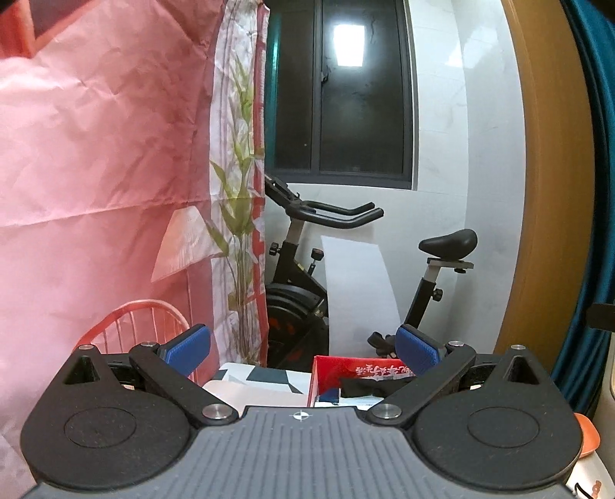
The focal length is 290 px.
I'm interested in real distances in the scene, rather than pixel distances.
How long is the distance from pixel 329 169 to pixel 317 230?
361 millimetres

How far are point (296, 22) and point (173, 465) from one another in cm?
198.1

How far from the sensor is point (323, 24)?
1.290 metres

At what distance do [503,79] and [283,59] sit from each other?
1229mm

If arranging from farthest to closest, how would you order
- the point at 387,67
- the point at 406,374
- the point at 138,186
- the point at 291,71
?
the point at 291,71
the point at 387,67
the point at 406,374
the point at 138,186

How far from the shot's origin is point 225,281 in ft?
2.530

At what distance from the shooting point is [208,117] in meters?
0.575

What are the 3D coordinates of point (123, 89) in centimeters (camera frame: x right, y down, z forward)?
(-25.9, -24.6, 30.3)

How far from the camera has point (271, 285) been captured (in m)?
1.203

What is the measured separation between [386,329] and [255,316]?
550mm

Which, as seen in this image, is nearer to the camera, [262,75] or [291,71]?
[262,75]

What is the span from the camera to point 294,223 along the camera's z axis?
3.751ft

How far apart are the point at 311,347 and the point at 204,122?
3.228 feet

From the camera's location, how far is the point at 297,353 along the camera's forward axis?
1236mm

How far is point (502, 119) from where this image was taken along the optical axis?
2.687 feet

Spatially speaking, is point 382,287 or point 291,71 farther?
point 291,71

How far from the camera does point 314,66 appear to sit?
4.492ft

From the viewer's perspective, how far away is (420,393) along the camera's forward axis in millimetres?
66

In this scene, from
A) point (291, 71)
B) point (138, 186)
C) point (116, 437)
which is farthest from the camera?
point (291, 71)

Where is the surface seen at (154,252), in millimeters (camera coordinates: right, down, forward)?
(-253, -11, 448)

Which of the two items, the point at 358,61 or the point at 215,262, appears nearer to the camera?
the point at 215,262

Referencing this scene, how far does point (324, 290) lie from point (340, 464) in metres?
1.146

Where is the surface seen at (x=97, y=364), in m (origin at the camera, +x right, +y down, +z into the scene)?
(-0.066, 0.034, 0.071)
